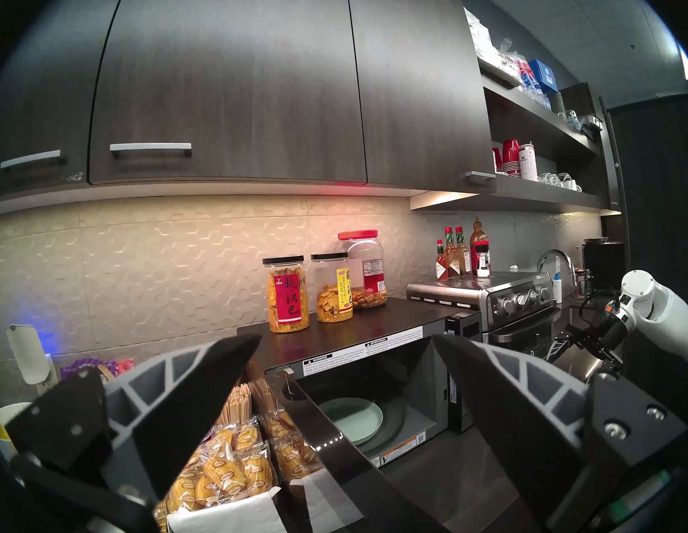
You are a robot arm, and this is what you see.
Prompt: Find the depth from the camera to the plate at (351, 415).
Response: The camera is 25.8 in from the plate at (351, 415).

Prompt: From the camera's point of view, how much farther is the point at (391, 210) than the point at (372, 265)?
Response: The point at (391, 210) sits 8.7 in further back.

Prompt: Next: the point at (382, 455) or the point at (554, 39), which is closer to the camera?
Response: That's the point at (382, 455).

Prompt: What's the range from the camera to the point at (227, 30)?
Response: I'd say 15.3 in.

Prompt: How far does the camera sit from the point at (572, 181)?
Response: Roughly 52.0 in.

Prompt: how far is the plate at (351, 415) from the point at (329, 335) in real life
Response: About 9.8 in.

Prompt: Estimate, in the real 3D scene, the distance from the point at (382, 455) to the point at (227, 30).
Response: Around 34.1 in.

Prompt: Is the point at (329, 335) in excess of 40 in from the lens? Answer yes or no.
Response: No

